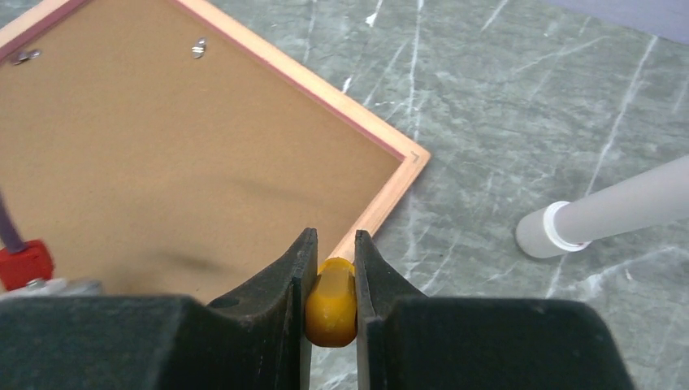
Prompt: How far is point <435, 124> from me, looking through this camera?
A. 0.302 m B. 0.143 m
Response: A

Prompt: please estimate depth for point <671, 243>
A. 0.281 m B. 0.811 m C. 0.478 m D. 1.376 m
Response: A

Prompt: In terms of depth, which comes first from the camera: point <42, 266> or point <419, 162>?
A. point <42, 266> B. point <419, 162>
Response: A

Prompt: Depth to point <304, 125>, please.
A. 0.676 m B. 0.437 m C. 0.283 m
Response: C

